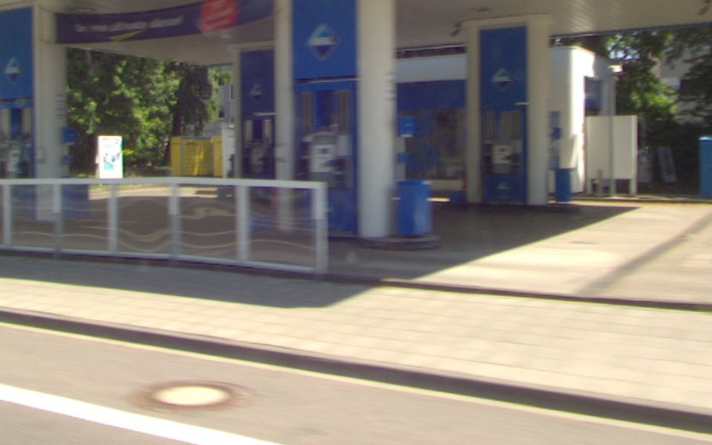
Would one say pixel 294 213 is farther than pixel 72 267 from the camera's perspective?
Yes

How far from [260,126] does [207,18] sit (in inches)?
412

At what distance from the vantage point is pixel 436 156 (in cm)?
2845

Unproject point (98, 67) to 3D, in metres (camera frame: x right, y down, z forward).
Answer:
(-12.25, -7.04, 38.48)

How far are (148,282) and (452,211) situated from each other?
13.0m

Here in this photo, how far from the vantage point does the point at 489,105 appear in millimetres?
22034

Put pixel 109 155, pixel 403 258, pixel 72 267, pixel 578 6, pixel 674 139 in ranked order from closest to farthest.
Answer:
pixel 72 267, pixel 403 258, pixel 578 6, pixel 674 139, pixel 109 155

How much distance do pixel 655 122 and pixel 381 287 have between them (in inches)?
1072

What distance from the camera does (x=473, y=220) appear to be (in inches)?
752

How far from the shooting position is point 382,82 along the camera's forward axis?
13.2 meters

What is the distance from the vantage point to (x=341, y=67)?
44.0 feet

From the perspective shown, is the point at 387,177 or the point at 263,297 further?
the point at 387,177

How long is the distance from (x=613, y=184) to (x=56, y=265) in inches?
740

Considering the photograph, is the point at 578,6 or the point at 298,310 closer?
the point at 298,310

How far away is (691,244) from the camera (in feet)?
48.3

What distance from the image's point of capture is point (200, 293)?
904 cm

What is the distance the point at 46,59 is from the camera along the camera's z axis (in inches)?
659

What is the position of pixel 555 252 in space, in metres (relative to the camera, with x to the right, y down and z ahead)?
(3.06, 0.43, 13.29)

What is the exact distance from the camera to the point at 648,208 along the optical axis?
2257 cm

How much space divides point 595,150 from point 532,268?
1589cm

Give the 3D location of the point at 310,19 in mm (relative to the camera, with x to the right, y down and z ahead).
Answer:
(-761, -3225, 13627)

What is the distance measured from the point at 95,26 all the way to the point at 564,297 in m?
11.6

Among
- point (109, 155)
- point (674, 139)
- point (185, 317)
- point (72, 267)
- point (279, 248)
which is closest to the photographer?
point (185, 317)
